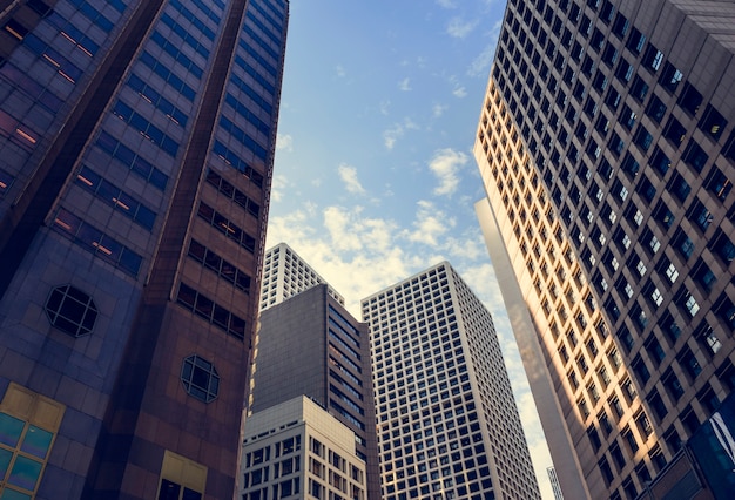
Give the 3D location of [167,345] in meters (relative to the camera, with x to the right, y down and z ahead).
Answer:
(-13.59, 6.50, 38.97)

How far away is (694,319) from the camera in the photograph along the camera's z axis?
42531 mm

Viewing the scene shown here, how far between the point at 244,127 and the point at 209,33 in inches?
551

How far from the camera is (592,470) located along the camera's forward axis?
56.4m

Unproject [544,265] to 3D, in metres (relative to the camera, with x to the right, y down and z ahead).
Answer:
(21.36, 1.92, 69.38)

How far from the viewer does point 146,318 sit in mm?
39719

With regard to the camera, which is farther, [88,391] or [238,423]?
[238,423]

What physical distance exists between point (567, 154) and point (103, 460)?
53.0 meters

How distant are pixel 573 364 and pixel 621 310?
1136cm

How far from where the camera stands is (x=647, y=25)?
159 ft

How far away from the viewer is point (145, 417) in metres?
35.0

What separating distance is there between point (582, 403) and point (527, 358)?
50.1 ft

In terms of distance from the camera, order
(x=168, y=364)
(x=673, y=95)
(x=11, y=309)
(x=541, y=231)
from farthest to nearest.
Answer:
(x=541, y=231), (x=673, y=95), (x=168, y=364), (x=11, y=309)

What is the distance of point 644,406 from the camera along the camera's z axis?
48094 mm

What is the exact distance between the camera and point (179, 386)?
38156 mm

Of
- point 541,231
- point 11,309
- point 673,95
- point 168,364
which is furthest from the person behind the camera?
point 541,231

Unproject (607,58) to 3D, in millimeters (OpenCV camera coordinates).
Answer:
(23468, -18763, 56094)

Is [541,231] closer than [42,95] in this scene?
No

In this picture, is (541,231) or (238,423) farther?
(541,231)

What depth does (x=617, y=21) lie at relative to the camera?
178 feet

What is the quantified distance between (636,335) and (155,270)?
132 feet

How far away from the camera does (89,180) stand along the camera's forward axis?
4191 centimetres

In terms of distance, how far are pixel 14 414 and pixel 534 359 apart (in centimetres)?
6018
